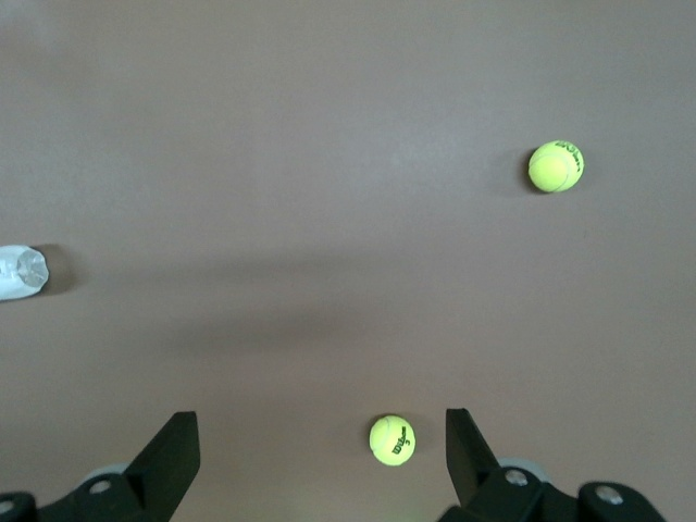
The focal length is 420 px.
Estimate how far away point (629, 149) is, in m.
0.587
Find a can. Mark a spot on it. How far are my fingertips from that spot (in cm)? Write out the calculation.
Where the fingertips would meet: pixel (322, 415), depth ≈ 16.4 cm
Can: pixel (20, 272), depth ≈ 57.6 cm
Forward = object depth − fingertip depth = 57.6 − 16.4 = 41.2 cm
Right of the fingertips ≈ -44.6 cm
Down from the fingertips ≈ -4.6 cm
Straight-line distance = √(forward² + right² + down²) = √(41.2² + (-44.6)² + (-4.6)²) = 60.9 cm
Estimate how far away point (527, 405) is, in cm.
65.4
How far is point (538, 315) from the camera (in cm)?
63.0
